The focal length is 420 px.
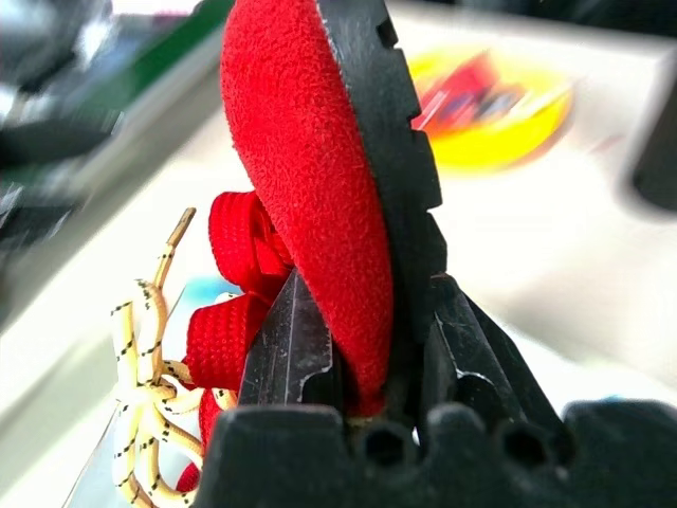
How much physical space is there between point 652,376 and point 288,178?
0.853 ft

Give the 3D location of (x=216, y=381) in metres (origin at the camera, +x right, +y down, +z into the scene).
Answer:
(-0.026, 0.028, 0.092)

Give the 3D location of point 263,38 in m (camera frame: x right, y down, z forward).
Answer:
(-0.011, -0.034, 0.067)

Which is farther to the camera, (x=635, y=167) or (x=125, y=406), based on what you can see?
(x=635, y=167)

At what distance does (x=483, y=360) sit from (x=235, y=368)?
0.049 meters

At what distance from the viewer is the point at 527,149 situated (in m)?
0.349

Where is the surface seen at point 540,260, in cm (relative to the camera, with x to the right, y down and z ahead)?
(14.4, 0.5, 29.0)

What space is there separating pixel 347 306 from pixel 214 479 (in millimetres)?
29

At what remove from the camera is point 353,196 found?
0.206 feet

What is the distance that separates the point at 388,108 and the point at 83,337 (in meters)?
0.370

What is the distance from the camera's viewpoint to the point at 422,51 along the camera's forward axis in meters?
0.448

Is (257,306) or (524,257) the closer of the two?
(257,306)

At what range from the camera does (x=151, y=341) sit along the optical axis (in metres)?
0.113

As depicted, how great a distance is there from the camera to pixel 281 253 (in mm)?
96

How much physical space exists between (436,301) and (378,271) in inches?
0.60

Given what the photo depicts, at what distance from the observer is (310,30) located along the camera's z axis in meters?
0.063

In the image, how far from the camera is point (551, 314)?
264 millimetres

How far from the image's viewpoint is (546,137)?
0.354 m

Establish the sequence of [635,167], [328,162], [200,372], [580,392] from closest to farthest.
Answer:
[328,162] → [200,372] → [580,392] → [635,167]

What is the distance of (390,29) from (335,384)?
5.7 centimetres

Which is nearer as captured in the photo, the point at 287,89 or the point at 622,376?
the point at 287,89

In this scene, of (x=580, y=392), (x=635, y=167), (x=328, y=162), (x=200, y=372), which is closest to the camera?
(x=328, y=162)

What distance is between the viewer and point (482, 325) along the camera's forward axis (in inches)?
2.81
